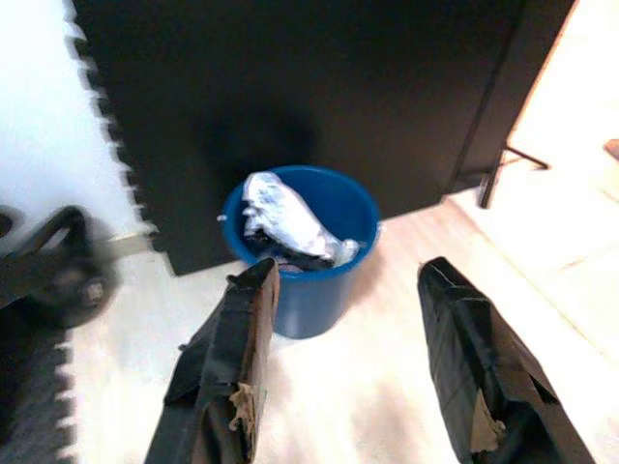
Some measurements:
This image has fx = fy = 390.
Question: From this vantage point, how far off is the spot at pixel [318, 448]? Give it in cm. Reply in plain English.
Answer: The estimated depth of the spot at pixel [318, 448] from the camera is 68.2 cm.

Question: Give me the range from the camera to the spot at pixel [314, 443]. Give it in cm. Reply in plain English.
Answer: In this image, the depth of the spot at pixel [314, 443] is roughly 68.7 cm.

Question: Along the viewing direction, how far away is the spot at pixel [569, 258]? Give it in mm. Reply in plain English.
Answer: The spot at pixel [569, 258] sits 1013 mm from the camera.

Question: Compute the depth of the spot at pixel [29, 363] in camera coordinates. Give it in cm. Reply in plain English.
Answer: From where the picture was taken, the spot at pixel [29, 363] is about 76.7 cm away.

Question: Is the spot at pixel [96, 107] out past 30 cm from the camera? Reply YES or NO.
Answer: YES

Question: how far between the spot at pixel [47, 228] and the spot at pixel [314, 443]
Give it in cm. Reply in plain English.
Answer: Measured in 3D, the distance from the spot at pixel [47, 228] to the spot at pixel [314, 443] is 62.0 cm.

